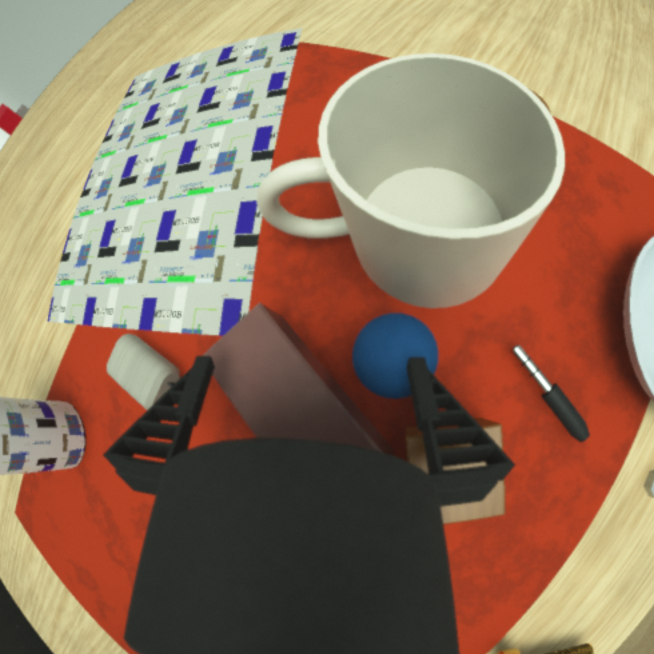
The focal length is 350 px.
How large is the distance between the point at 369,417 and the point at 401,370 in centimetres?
4.7

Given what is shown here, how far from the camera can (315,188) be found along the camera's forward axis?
0.21 metres

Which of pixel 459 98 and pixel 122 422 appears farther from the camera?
pixel 122 422

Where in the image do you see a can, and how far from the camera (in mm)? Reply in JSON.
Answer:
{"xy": [16, 435], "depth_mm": 151}

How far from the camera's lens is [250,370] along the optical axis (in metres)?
0.15

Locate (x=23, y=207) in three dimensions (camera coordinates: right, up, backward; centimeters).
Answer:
(-37.7, 14.1, -30.1)

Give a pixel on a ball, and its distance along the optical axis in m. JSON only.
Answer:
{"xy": [391, 353], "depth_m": 0.140}

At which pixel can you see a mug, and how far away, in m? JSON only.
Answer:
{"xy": [430, 174], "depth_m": 0.189}

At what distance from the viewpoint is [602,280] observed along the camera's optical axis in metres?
0.16

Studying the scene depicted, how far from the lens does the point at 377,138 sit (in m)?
0.15

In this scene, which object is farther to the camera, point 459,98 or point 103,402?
point 103,402

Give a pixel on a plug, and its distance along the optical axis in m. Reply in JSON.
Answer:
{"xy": [140, 370], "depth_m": 0.186}

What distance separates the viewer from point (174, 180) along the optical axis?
0.778 ft

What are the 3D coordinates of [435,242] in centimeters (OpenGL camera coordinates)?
(3.3, 2.5, -10.1)

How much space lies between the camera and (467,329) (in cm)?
17.3

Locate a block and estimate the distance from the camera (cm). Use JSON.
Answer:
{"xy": [286, 386], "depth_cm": 15.0}

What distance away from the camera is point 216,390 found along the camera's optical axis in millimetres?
197

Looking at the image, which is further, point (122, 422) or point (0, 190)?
point (0, 190)

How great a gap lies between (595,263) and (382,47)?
0.23 meters

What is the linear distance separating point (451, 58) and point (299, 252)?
0.13m

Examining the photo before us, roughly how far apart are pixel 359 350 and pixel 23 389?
319mm

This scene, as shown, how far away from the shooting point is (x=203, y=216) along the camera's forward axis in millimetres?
223
